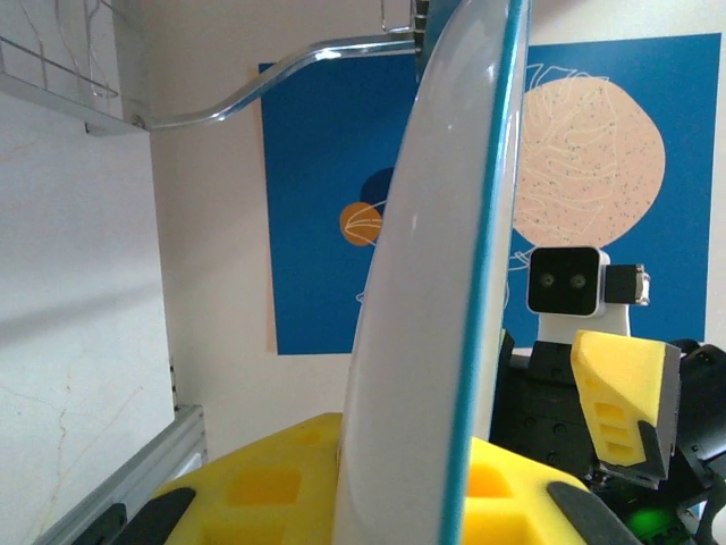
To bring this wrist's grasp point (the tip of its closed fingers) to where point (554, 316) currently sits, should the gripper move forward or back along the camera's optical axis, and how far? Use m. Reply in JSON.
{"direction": "forward", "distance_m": 0.178}

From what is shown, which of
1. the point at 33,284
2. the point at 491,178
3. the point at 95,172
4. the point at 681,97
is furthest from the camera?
the point at 681,97

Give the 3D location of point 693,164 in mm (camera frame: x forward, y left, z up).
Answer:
(600, -448, 146)

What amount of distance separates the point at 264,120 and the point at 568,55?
422 millimetres

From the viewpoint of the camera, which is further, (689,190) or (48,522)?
(689,190)

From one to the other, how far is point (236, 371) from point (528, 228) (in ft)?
1.561

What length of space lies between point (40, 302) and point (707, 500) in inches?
20.30

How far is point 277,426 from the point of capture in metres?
0.684

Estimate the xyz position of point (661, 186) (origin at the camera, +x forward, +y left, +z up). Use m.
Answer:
(0.606, -0.409, 0.116)

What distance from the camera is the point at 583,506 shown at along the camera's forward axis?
0.058m

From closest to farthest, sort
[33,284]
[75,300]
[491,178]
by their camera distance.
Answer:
1. [491,178]
2. [33,284]
3. [75,300]

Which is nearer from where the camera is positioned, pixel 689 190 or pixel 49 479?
pixel 49 479

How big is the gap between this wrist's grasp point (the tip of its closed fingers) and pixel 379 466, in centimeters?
4.1

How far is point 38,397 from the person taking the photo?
37.4 centimetres

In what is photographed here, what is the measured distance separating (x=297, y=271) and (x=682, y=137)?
55.9 cm

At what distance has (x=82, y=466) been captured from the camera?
1.393 feet

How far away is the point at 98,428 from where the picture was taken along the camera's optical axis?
0.448 metres

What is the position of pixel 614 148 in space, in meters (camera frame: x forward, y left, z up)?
(0.604, -0.342, 0.168)

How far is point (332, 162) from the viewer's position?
2.061ft

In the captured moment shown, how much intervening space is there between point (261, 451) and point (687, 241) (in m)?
0.716

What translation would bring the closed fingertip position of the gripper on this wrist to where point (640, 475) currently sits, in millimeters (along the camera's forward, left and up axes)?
(94, -116, -51)

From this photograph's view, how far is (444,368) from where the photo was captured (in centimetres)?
5.6

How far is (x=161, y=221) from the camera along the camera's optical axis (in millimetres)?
651

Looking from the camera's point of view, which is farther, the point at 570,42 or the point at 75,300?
the point at 570,42

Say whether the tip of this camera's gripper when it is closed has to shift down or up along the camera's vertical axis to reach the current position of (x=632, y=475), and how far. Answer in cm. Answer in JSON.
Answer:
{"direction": "down", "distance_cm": 5.3}

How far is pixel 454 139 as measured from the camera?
2.63 inches
